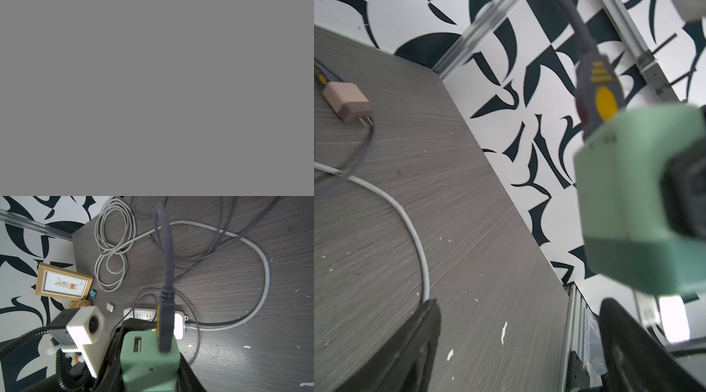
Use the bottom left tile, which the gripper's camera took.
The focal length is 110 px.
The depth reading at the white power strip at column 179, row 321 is 316 millimeters.
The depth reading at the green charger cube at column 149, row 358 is 69 millimeters.
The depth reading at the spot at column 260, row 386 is 261 millimeters.
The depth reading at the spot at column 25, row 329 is 485 millimeters.
